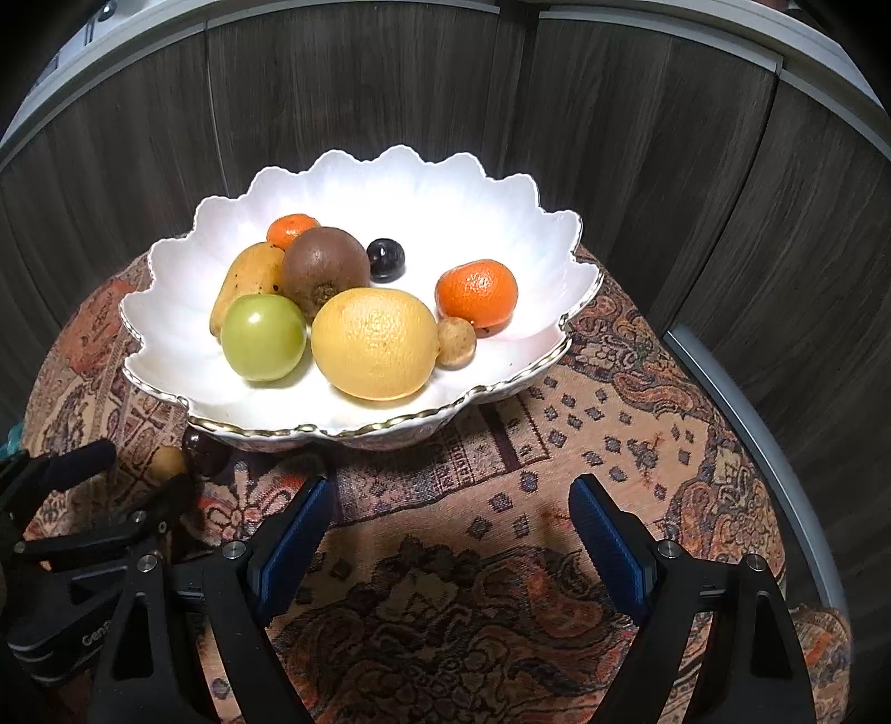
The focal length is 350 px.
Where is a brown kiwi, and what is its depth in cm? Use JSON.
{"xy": [326, 262], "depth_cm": 17.2}
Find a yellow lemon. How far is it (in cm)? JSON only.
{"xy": [376, 345], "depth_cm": 13.7}
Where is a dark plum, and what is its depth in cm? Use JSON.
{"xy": [385, 252], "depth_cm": 21.8}
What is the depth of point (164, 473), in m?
0.12
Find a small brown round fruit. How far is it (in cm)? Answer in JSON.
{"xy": [456, 333], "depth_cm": 17.2}
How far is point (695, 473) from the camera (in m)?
0.16
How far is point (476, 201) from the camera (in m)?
0.25
